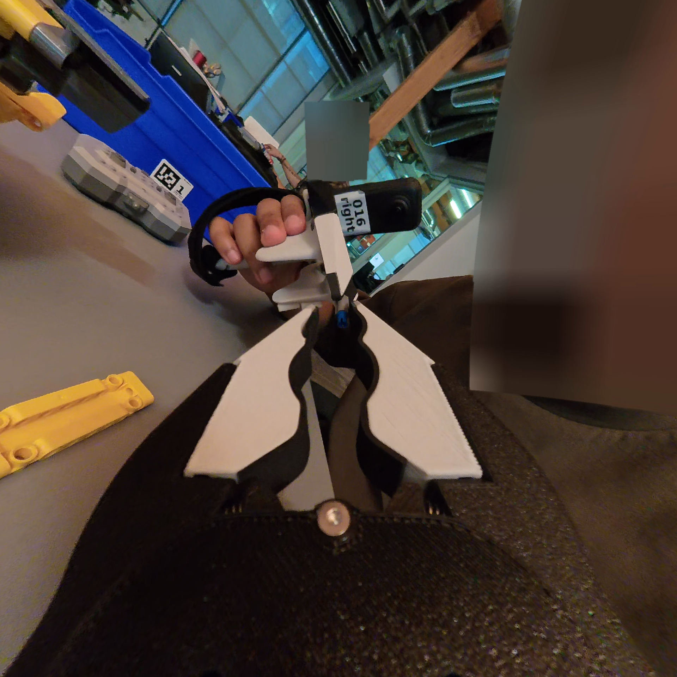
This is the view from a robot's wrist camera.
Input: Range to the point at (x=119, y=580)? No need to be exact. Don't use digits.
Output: Five centimetres
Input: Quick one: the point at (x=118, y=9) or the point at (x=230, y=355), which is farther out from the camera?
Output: The point at (x=118, y=9)
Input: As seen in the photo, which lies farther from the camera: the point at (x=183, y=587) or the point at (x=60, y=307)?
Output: The point at (x=60, y=307)
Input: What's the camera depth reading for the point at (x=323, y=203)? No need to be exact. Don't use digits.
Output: Nineteen centimetres
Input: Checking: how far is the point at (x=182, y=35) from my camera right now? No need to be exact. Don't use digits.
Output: Four hundred fifty-four centimetres
